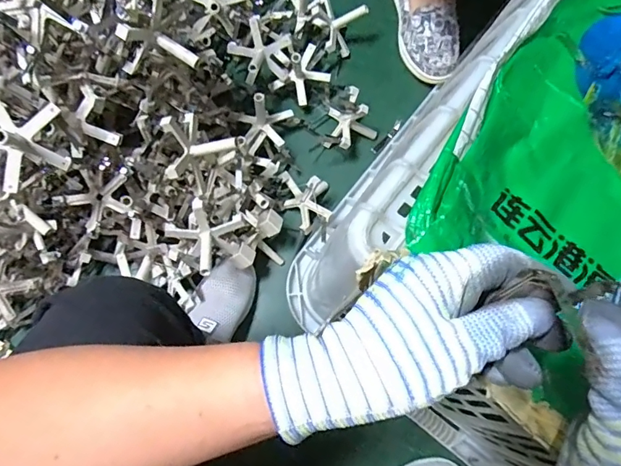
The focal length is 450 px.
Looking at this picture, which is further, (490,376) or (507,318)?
(490,376)

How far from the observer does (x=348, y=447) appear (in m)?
0.70

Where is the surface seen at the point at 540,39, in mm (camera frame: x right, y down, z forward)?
(203, -170, 397)

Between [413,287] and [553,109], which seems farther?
[553,109]

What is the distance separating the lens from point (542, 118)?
390 mm

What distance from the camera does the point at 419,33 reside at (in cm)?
79.9

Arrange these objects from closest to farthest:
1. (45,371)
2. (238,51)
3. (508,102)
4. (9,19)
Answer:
(45,371), (508,102), (9,19), (238,51)

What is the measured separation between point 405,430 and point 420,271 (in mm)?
563

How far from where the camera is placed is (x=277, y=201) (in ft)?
2.52

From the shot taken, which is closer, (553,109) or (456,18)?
(553,109)

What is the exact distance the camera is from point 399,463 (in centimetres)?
68.7

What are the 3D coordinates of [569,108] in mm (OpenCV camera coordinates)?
(226, -109, 394)

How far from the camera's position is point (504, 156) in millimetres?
375

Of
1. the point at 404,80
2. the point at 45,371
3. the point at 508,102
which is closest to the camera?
the point at 45,371

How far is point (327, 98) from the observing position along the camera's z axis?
0.82 meters

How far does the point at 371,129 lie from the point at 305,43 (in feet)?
0.67

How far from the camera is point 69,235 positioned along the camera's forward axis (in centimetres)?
69.9

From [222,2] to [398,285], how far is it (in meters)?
0.68

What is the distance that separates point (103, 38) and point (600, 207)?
551 millimetres

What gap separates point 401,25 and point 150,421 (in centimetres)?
80.7

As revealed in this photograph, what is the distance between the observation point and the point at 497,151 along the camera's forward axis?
373 millimetres

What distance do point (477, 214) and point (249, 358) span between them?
21.3 cm

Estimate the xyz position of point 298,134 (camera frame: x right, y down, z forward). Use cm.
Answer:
(-2.2, -17.5, 79.9)
